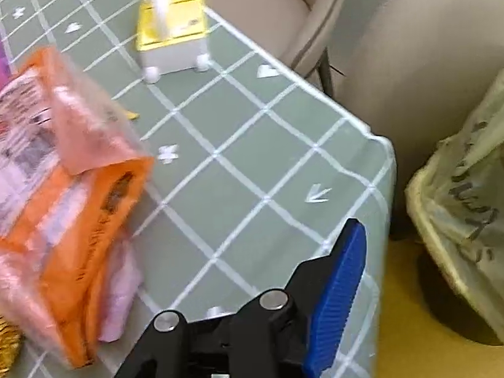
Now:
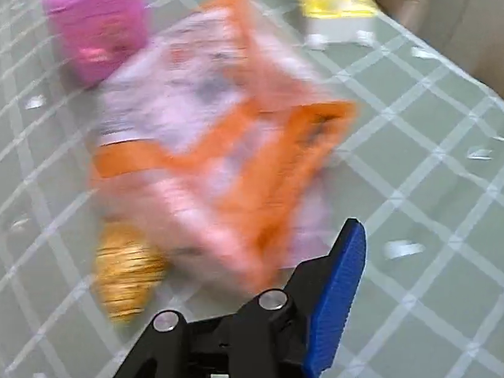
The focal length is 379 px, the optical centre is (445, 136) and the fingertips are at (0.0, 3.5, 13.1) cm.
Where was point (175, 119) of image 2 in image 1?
out of view
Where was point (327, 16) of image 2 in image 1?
[158, 46]
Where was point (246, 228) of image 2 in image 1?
[63, 301]
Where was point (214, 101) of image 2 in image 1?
[34, 169]
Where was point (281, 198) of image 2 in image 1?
[91, 269]
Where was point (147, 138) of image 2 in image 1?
out of view
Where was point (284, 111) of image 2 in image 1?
[91, 173]
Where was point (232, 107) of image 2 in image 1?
[49, 173]
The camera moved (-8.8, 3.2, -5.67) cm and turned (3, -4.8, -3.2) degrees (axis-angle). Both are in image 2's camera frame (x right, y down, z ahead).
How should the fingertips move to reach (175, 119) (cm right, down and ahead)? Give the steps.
In image 1: out of view, so can't triangulate
Depth by eye ≈ 16.3 cm
Right of the camera ≈ -14.4 cm
Down from the camera ≈ -0.9 cm
From the fingertips = (right, down, depth) - fingertips = (-14.4, -0.9, 16.3) - (0.0, 3.5, 13.1) = (-14.4, -4.4, 3.2) cm
Would the fingertips close on that exact spot? no
